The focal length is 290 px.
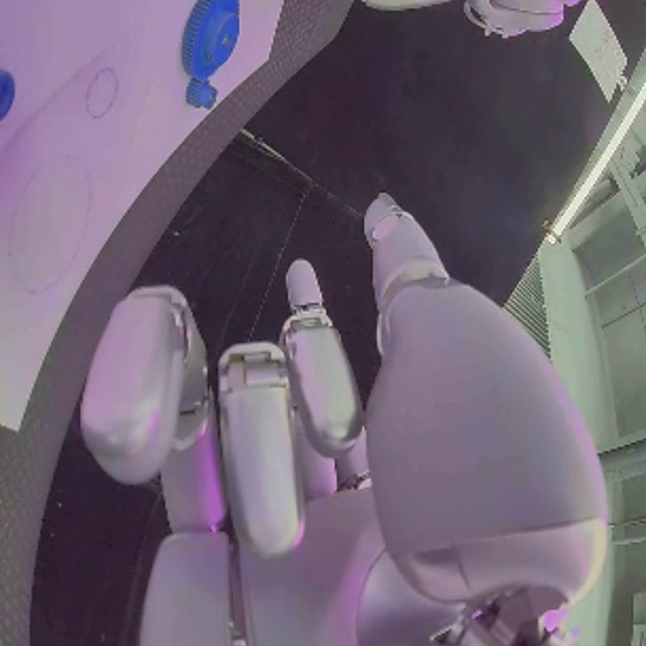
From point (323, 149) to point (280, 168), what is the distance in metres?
0.163

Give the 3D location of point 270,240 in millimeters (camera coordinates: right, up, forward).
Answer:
(-174, 209, 908)

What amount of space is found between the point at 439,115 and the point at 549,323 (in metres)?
1.597

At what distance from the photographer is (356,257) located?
1.034 meters

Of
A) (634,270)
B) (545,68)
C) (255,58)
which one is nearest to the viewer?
(255,58)

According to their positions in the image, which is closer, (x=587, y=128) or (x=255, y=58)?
(x=255, y=58)

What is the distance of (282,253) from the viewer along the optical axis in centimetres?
91.7

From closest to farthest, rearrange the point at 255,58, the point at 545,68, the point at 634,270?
the point at 255,58 → the point at 545,68 → the point at 634,270

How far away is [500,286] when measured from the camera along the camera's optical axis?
43.15 inches

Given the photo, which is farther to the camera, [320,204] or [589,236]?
[589,236]

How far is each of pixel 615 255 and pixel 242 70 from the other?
11.601 ft

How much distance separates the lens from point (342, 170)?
0.998 meters

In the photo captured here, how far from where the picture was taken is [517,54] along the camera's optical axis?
645 millimetres

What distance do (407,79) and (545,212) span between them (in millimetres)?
704

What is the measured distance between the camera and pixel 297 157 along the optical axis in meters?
1.002

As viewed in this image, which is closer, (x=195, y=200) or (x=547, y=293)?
(x=195, y=200)

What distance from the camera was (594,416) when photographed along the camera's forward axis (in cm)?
151.3

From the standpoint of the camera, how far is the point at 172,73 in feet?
0.539

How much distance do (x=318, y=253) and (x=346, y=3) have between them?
2.031 feet

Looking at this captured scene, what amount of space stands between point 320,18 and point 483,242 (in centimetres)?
92.3

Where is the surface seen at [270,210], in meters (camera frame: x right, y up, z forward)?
(-0.184, 0.297, 0.935)

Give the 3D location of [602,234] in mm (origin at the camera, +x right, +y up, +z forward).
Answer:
(3047, 813, 2080)

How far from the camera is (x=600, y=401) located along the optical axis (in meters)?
1.610
